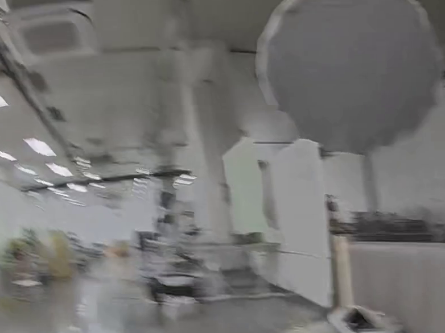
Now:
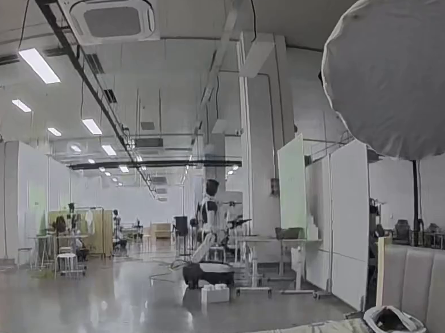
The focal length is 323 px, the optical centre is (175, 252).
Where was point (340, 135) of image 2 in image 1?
[288, 135]
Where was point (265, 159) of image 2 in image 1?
[215, 166]
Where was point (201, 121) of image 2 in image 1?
[148, 133]
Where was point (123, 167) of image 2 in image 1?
[75, 186]
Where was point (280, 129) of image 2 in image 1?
[227, 134]
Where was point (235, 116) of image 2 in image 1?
[181, 125]
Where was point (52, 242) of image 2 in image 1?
[12, 270]
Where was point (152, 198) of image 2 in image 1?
[107, 215]
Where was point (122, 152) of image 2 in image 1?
[73, 171]
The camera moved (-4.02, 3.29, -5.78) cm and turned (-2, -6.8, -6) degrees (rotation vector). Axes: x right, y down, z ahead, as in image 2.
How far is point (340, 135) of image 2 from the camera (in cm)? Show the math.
In image 1: (288, 135)
Lens distortion: too large to triangulate
Estimated depth ~ 666.1 cm
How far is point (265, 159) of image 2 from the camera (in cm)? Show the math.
In image 1: (215, 166)
Lens distortion: too large to triangulate
Estimated depth ~ 616.1 cm
